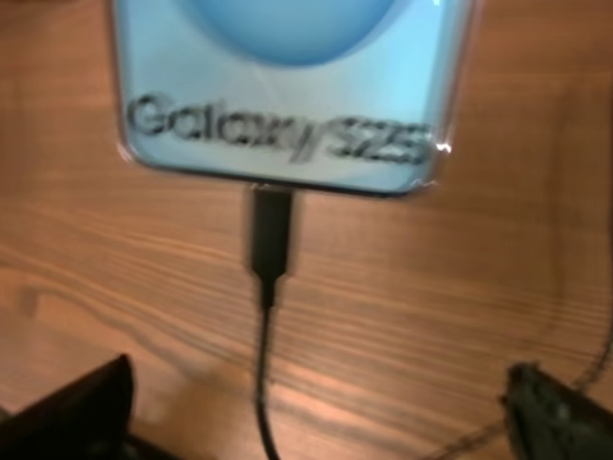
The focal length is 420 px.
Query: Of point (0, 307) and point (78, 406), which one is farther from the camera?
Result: Point (0, 307)
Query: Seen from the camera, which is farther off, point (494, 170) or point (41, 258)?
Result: Point (41, 258)
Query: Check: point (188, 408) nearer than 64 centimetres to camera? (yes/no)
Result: Yes
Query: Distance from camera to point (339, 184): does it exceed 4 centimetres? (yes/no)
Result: Yes
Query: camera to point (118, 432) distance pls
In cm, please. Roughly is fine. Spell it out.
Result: Nine centimetres
